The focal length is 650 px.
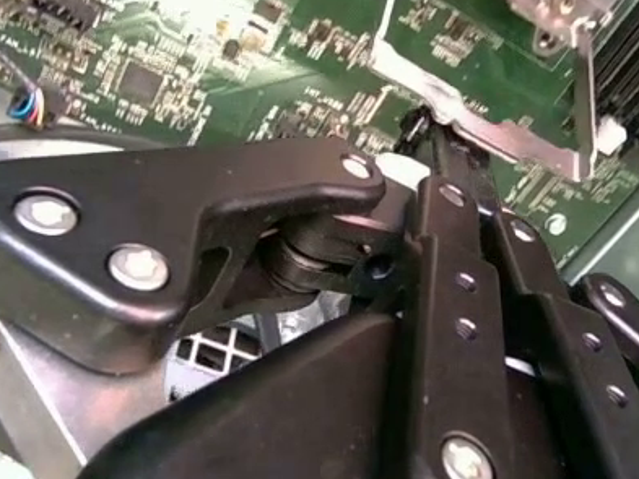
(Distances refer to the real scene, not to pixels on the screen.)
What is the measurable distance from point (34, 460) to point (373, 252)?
0.062 meters

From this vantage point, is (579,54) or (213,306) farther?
(579,54)

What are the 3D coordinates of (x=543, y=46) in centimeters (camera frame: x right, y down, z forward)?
(7.0, -6.0, 19.0)

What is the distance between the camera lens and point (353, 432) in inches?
2.88

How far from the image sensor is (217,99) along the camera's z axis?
20.5cm

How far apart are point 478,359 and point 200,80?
14.8 centimetres

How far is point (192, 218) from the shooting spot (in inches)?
3.44

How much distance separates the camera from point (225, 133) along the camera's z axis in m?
0.212

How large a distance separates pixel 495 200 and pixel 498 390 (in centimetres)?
7.0

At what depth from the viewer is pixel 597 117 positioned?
19.0 centimetres

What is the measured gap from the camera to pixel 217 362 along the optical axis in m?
0.249

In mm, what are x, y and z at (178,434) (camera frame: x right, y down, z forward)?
(-13, 18, 64)

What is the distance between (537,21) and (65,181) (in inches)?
5.84

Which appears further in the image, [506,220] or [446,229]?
[506,220]

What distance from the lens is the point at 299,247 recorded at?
115 millimetres

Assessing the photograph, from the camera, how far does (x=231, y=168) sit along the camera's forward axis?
10.1 cm

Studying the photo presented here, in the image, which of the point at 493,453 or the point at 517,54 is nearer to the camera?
the point at 493,453

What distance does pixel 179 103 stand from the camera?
20.5 cm

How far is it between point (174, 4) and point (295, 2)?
1.36 inches

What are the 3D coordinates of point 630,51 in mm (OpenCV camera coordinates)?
(96, -58, 186)

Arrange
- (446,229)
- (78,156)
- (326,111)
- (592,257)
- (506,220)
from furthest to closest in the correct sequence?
(592,257) > (326,111) > (506,220) > (446,229) > (78,156)

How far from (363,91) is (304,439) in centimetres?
14.8

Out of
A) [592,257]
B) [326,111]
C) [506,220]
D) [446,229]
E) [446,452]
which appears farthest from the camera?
[592,257]
